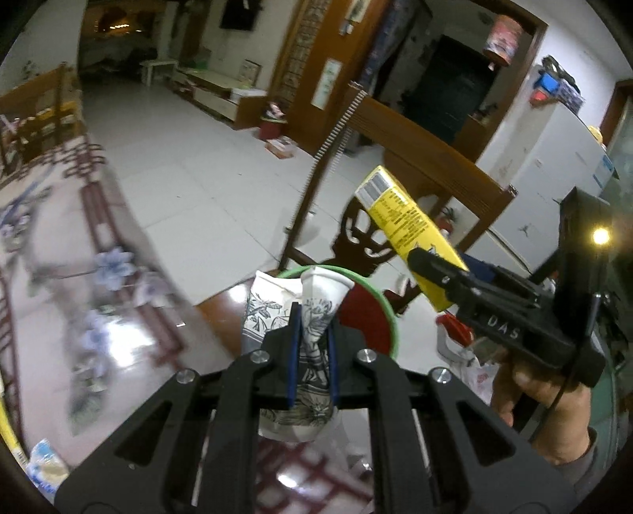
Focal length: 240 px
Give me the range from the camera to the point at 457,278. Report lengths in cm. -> 13.0 centimeters
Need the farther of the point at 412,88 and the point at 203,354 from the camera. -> The point at 412,88
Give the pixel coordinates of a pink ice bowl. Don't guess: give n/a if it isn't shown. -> n/a
